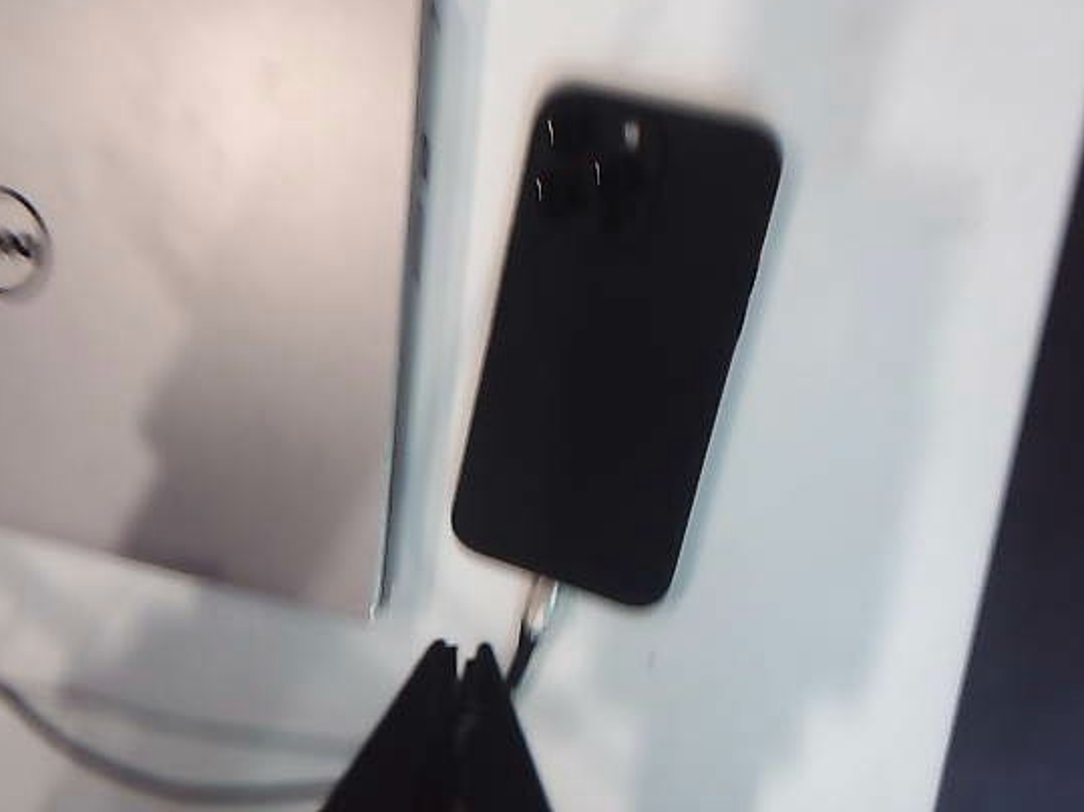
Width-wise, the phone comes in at 79 mm.
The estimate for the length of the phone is 163 mm.
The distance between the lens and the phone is 296 mm.
